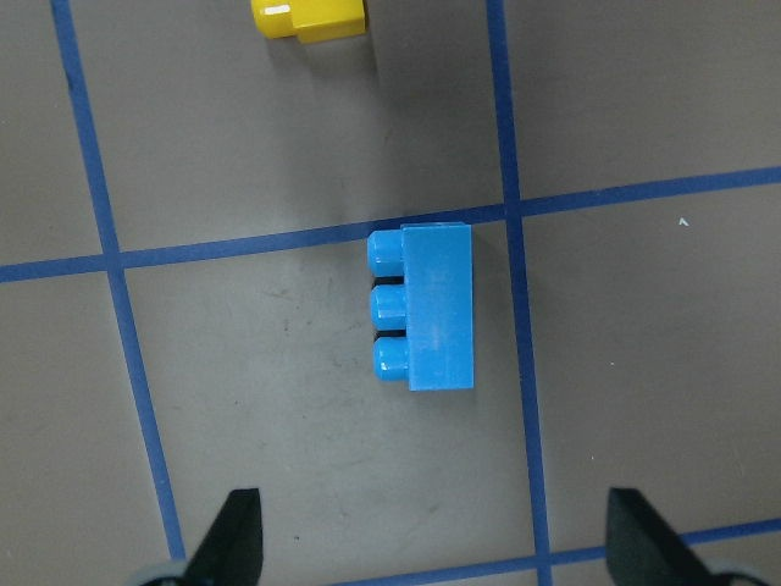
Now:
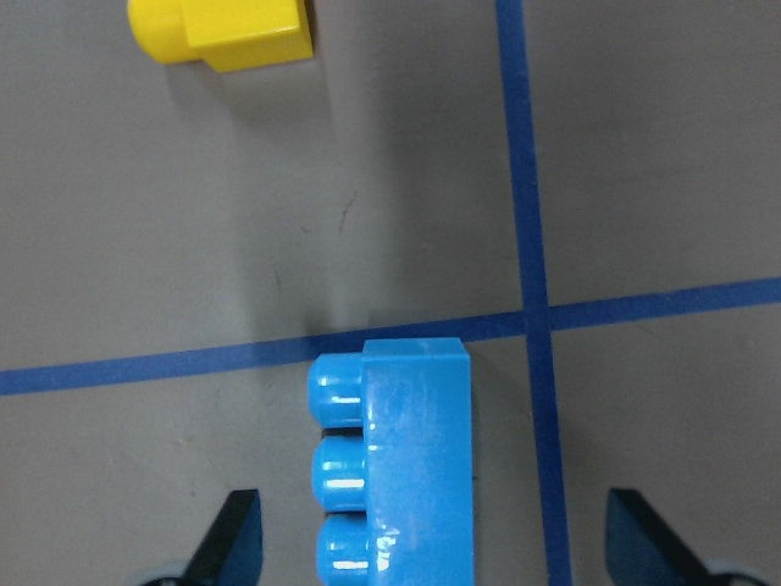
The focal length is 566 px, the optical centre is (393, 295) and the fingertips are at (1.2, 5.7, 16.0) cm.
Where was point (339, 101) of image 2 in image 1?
[382, 63]
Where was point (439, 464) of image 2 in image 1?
[453, 296]
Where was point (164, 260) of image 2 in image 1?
[264, 172]
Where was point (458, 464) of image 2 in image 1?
[464, 296]
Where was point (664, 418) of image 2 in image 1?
[596, 273]
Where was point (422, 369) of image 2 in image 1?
[442, 235]
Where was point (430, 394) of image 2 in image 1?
[446, 252]
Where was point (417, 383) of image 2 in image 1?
[439, 245]
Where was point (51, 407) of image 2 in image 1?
[191, 272]
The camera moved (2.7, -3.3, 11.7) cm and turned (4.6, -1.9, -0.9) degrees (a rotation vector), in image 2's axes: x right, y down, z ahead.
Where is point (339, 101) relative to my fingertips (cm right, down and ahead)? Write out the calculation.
Same point in image 1: (382, 63)
Lens distortion: small
Without the rotation = (382, 63) rotated by (-4.6, 1.9, 0.9) degrees = (404, 114)
Shift in x = 404 - 339 = 65 px
Pixels from centre = 404 - 393 = 11 px
Depth = (focal length · move right - pixels from centre · move ahead) / shift = (566 · 2.7 - 11 · 11.7) / 65 = (1528.2 - 128.7) / 65 = 1399.5 / 65 = 21.5 cm
Right of the camera = (x - centre x) · depth / focal length = (339 - 393) · 21.5 / 566 = -2.1 cm
Down from the camera = (y - centre y) · depth / focal length = (101 - 295) · 21.5 / 566 = -7.4 cm
Offset = (right, down, depth) - fingertips = (-2.1, -7.4, 21.5) - (1.2, 5.7, 16.0) = (-3.3, -13.1, 5.5) cm
If I closed now, would that point be between the fingertips? no
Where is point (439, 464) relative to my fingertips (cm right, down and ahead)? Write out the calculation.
Same point in image 1: (453, 296)
Lens distortion: small
Without the rotation = (453, 296) rotated by (-4.6, 1.9, 0.9) degrees = (472, 343)
Shift in y = 343 - 464 = -121 px
Pixels from centre = 343 - 295 = 48 px
Depth = (focal length · move down - pixels from centre · move ahead) / shift = (566 · (-3.3) - 48 · 11.7) / (-121) = (-1867.8 - 561.6) / (-121) = -2429.4 / (-121) = 20.1 cm
Right of the camera = (x - centre x) · depth / focal length = (439 - 393) · 20.1 / 566 = 1.6 cm
Down from the camera = (y - centre y) · depth / focal length = (464 - 295) · 20.1 / 566 = 6.0 cm
Offset = (right, down, depth) - fingertips = (1.6, 6.0, 20.1) - (1.2, 5.7, 16.0) = (0.4, 0.3, 4.1) cm
If I closed now, would that point be between the fingertips? no
